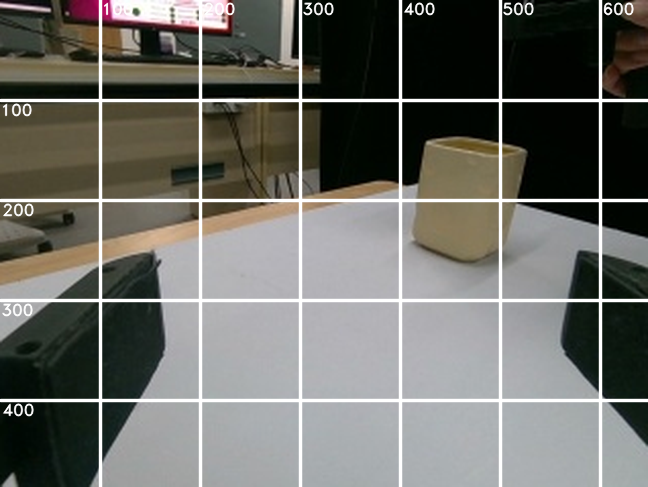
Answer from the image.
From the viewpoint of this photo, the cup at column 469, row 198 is 41.3 centimetres away.
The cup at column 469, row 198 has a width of 9.6 centimetres.
